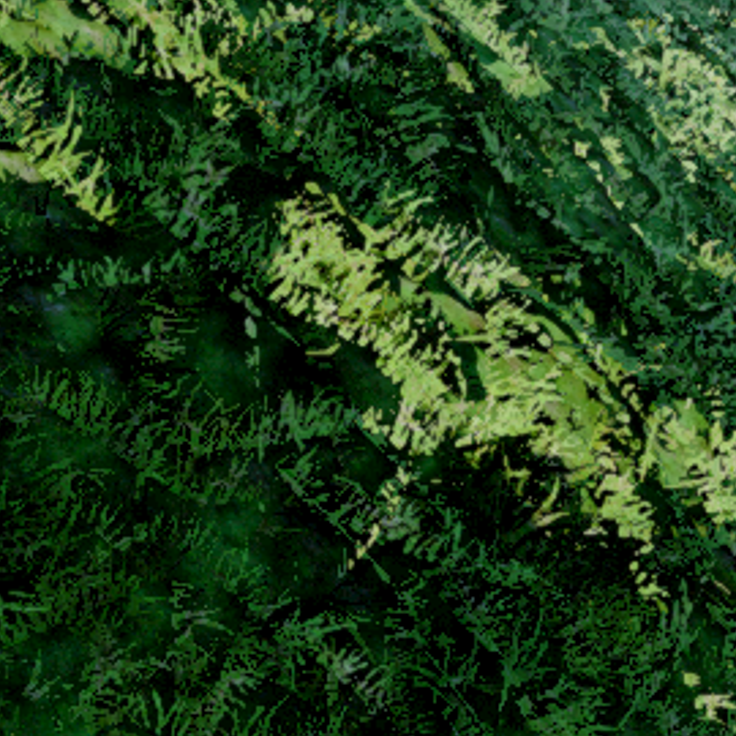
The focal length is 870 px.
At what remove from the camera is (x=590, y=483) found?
20.3 ft

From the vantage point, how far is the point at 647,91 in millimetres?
11513

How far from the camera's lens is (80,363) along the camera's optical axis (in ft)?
14.1

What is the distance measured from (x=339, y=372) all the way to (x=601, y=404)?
96.6 inches

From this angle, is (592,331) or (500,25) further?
(500,25)

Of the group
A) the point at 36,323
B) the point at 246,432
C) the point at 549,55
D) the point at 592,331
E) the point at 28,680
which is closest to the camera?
the point at 28,680

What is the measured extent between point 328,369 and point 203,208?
1297mm

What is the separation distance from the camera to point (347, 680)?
4.20m

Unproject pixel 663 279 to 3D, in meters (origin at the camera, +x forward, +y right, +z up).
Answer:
(8.50, 2.73, 0.84)

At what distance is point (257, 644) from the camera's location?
3.86 meters

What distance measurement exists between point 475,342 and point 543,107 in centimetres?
385

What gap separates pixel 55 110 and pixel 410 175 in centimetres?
295

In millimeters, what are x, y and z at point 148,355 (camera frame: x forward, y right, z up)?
(4539, -1178, 66)

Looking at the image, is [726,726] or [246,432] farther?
[726,726]

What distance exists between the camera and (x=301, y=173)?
247 inches

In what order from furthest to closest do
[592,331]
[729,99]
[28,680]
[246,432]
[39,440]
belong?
[729,99]
[592,331]
[246,432]
[39,440]
[28,680]

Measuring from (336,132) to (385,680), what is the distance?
4.26 metres

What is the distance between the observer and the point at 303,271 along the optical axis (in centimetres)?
569

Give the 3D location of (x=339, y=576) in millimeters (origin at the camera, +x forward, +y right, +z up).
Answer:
(4501, -165, -1071)

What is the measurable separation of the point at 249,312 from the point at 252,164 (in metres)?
1.26

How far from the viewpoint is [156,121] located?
18.5ft

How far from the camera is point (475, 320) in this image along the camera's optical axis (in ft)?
21.4

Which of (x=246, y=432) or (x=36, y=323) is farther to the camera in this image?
(x=246, y=432)
